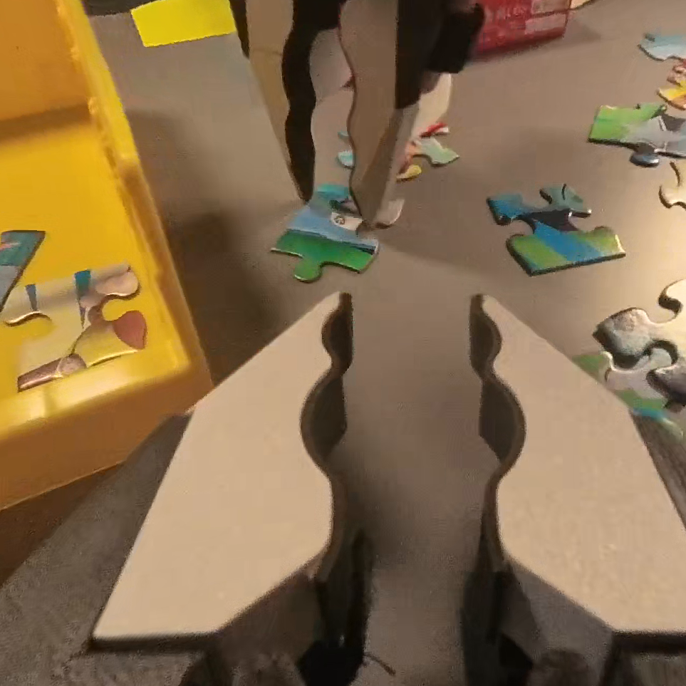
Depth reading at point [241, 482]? It's roughly 8.4 cm from the lens.
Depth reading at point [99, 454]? It's roughly 16.7 cm from the lens.
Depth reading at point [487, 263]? It's roughly 25.1 cm from the lens.
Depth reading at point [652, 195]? It's roughly 27.3 cm from the lens.
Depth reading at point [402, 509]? It's roughly 17.9 cm from the lens.
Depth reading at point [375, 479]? It's roughly 18.7 cm from the lens.
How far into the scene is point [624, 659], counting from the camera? Close to 5.8 cm.
